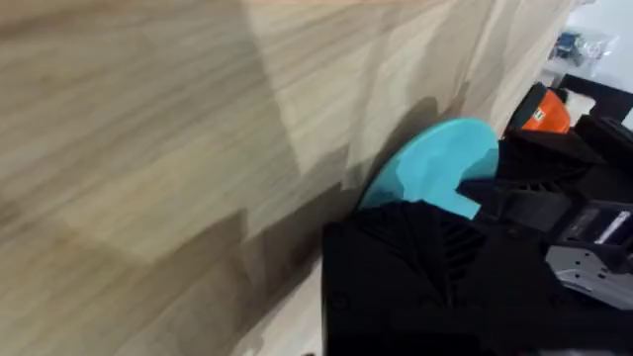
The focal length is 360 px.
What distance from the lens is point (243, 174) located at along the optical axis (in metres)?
0.10

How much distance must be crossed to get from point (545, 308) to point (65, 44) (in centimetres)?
13.4

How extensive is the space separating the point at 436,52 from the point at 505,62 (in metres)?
0.24

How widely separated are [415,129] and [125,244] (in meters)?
0.16

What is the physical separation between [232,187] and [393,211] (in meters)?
0.10

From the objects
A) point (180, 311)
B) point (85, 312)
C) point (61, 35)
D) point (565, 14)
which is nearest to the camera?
point (61, 35)

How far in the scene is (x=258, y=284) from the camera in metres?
0.14

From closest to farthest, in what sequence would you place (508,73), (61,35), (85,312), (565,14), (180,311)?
(61,35)
(85,312)
(180,311)
(508,73)
(565,14)

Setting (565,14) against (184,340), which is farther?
(565,14)

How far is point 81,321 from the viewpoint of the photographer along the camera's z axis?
0.248 feet

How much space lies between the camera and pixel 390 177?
7.33 inches

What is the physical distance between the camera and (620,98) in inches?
78.03

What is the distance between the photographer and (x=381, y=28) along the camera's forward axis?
12.5 centimetres

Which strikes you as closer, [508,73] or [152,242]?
[152,242]

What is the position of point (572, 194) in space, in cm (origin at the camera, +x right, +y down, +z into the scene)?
(16.4, 0.8, 22.8)

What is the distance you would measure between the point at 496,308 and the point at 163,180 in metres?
0.10

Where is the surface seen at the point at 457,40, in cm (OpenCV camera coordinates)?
(8.1, -8.0, 20.3)

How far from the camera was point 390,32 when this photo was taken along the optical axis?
132 millimetres

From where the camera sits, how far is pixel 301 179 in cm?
12.7

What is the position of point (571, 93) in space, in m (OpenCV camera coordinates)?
(1.047, -0.359, 1.463)

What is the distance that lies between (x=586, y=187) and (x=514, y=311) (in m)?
0.17

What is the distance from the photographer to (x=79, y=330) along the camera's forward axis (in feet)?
0.25

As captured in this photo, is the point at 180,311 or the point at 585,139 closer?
the point at 180,311
